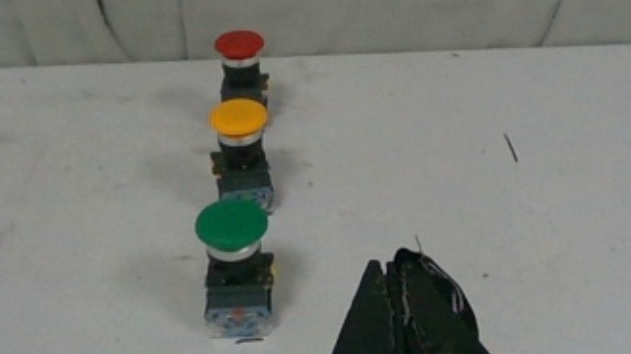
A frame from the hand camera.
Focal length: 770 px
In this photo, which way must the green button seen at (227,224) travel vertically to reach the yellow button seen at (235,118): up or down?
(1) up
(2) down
(1)
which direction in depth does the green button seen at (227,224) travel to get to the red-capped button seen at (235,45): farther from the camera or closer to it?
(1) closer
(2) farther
(2)
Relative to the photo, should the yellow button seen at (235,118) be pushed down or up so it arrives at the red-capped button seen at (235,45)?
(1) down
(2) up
(2)
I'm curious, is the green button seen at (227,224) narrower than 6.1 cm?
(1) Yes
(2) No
(1)
